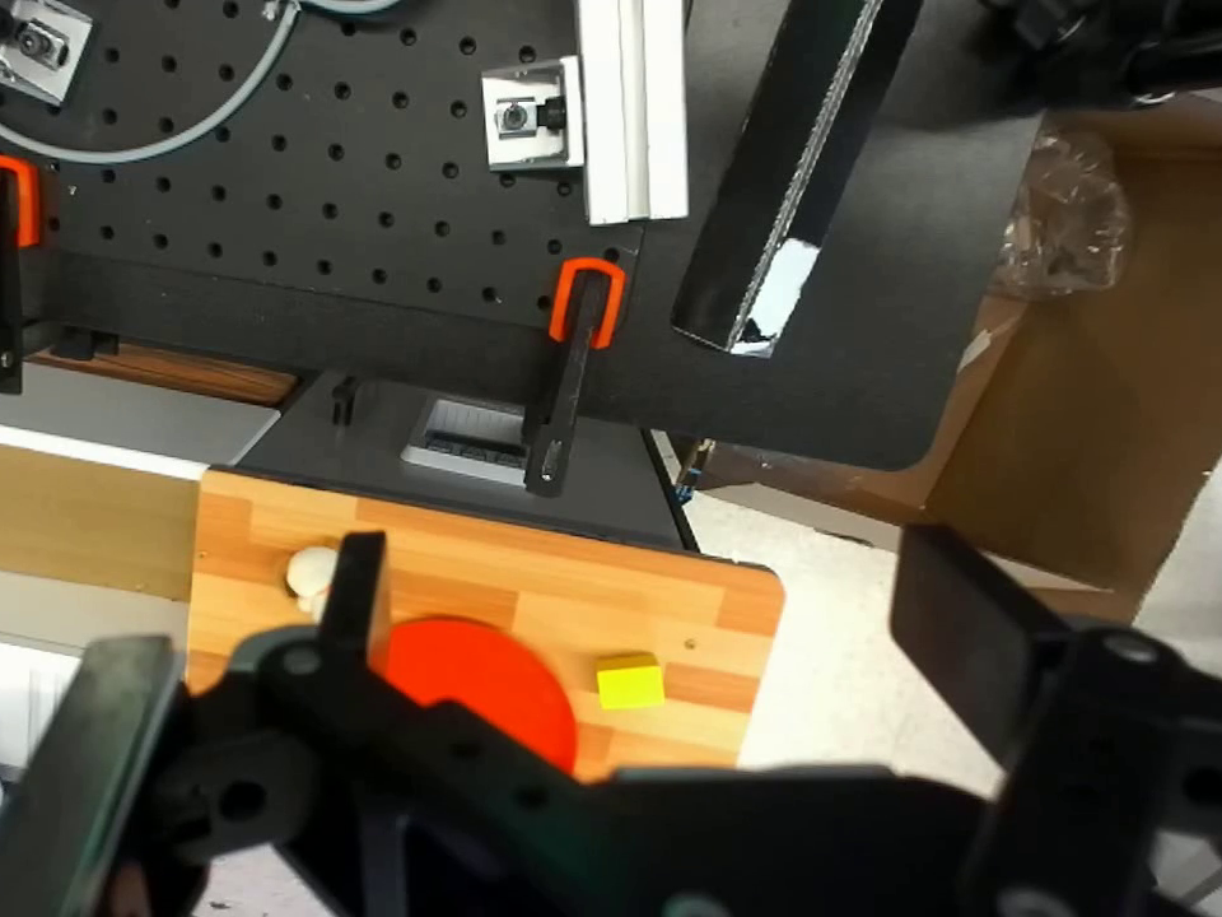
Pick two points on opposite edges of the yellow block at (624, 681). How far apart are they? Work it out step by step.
Real size ≈ 4.4 cm
Endpoints: (597, 685), (662, 677)
Size in pixels = √((662 − 597)² + (685 − 677)²) = 65 px
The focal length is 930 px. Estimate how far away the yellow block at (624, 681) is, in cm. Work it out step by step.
Distance from the camera = focal length × real size / size in pixels = 930 × 4.4 / 65 = 63.0 cm
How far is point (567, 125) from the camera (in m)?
0.384
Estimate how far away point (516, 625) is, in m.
0.629
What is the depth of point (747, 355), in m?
0.432
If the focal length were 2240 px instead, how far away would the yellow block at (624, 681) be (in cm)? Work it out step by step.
Distance from the camera = focal length × real size / size in pixels = 2240 × 4.4 / 65 = 151.6 cm
